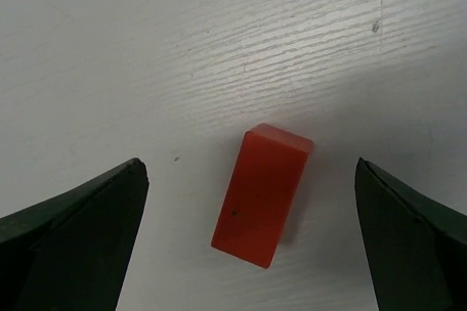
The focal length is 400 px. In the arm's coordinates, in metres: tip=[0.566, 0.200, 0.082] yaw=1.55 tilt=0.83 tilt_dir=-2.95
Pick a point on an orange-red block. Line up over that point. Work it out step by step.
Orange-red block: at (272, 156)
Spot straight below the gripper: (269, 157)
Error right in the picture ≈ 0.002 m
Error up in the picture ≈ 0.000 m
Picture right, in the arm's axes = (cos(yaw), sin(yaw)) = (cos(1.55), sin(1.55)) = (0.021, 1.000)
Picture up, in the arm's axes = (-sin(yaw), cos(yaw)) = (-1.000, 0.021)
Move = error right * picture right + error up * picture up = 0.002 * (0.021, 1.000) + 0.000 * (-1.000, 0.021) = (0.000, 0.002) m
Goal = tip + move = (0.566, 0.200) + (0.000, 0.002) = (0.566, 0.202) m
Distance to move = sqrt(0.000^2 + 0.002^2) = 0.002 m
Lined up to begin with (within 0.02 m)? 0.002 < 0.02, so yes
